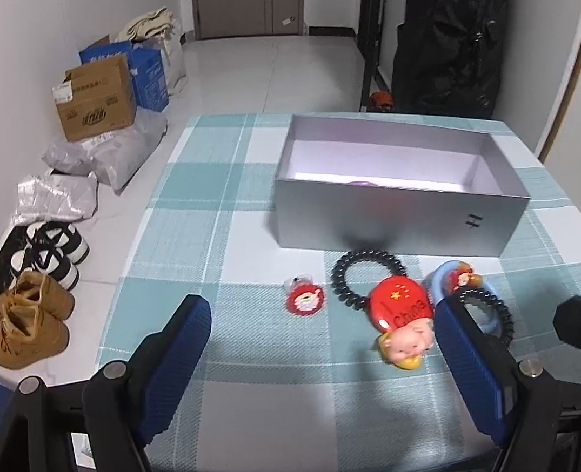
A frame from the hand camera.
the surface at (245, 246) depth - 25 cm
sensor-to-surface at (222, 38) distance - 219 cm
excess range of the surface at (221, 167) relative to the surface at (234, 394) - 15 cm
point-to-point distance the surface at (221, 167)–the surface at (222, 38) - 239 cm
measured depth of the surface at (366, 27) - 186 cm
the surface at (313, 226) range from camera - 23 cm
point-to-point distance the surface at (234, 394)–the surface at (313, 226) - 12 cm
